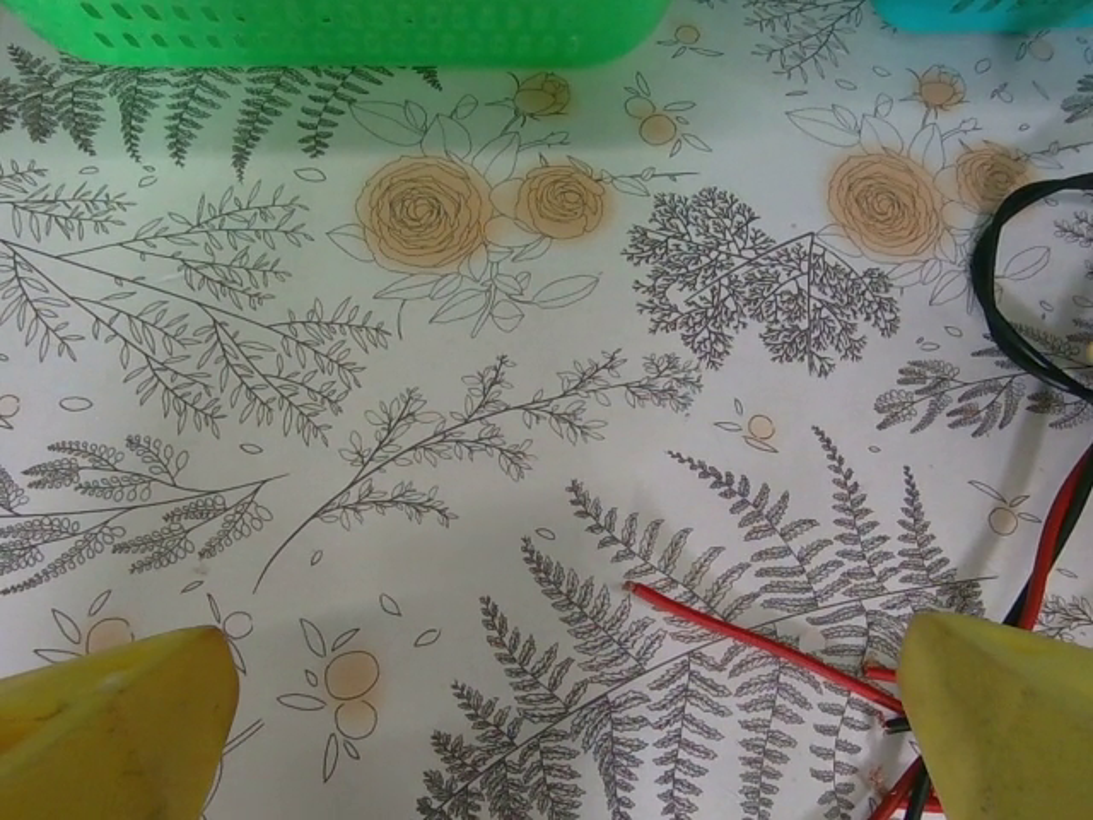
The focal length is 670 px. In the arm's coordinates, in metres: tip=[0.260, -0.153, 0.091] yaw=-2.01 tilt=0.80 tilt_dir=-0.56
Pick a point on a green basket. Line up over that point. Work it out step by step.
Green basket: pixel (123, 33)
Where the gripper would land: (527, 650)
Gap right in the image ≈ -0.112 m
Gap up in the image ≈ 0.161 m
Image right, in the arm's axes = (cos(yaw), sin(yaw)) = (cos(-2.01), sin(-2.01)) = (-0.425, -0.905)
Image up, in the arm's axes = (-sin(yaw), cos(yaw)) = (0.905, -0.425)
Move = gap right × image right + gap up × image up = -0.112 × (-0.425, -0.905) + 0.161 × (0.905, -0.425) = (0.193, 0.033) m
Goal = tip + move = (0.260, -0.153) + (0.193, 0.033) = (0.453, -0.120) m
Length of the move = √(0.193² + 0.033²) = 0.196 m
Lined up to begin with (within 0.02 m)? 0.196 ≥ 0.02, so no
